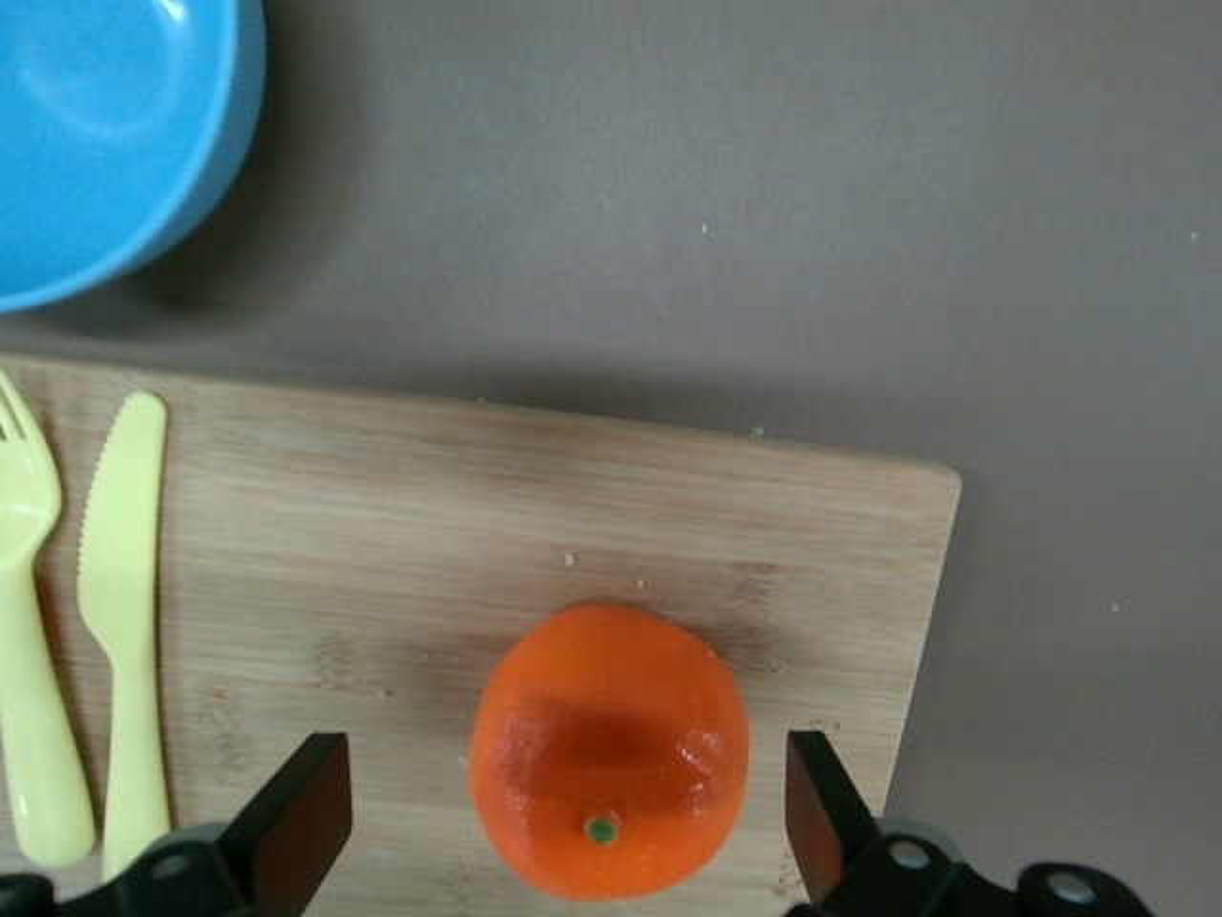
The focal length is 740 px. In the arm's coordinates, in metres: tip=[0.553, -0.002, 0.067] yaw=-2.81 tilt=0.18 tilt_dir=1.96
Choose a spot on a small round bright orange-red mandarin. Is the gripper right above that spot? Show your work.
Small round bright orange-red mandarin: at (611, 749)
Where the gripper would land: (572, 719)
Error right in the picture ≈ 0.009 m
Error up in the picture ≈ -0.006 m
Picture right, in the arm's axes = (cos(yaw), sin(yaw)) = (cos(-2.81), sin(-2.81)) = (-0.946, -0.326)
Picture up, in the arm's axes = (-sin(yaw), cos(yaw)) = (0.326, -0.946)
Move = error right · picture right + error up · picture up = 0.009 · (-0.946, -0.326) + (-0.006) · (0.326, -0.946) = (-0.010, 0.003) m
Target = tip + move = (0.553, -0.002) + (-0.010, 0.003) = (0.543, 0.001) m
Length of the move = √((-0.010)² + 0.003²) = 0.010 m
Lined up (within 0.02 m)? 0.010 < 0.02, so yes
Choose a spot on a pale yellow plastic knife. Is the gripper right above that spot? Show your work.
Pale yellow plastic knife: at (121, 612)
Where the gripper would land: (572, 719)
Error right in the picture ≈ -0.135 m
Error up in the picture ≈ 0.008 m
Picture right, in the arm's axes = (cos(yaw), sin(yaw)) = (cos(-2.81), sin(-2.81)) = (-0.946, -0.326)
Picture up, in the arm's axes = (-sin(yaw), cos(yaw)) = (0.326, -0.946)
Move = error right · picture right + error up · picture up = -0.135 · (-0.946, -0.326) + 0.008 · (0.326, -0.946) = (0.130, 0.036) m
Target = tip + move = (0.553, -0.002) + (0.130, 0.036) = (0.683, 0.034) m
Length of the move = √(0.130² + 0.036²) = 0.135 m
Lined up (within 0.02 m)? 0.135 ≥ 0.02, so no
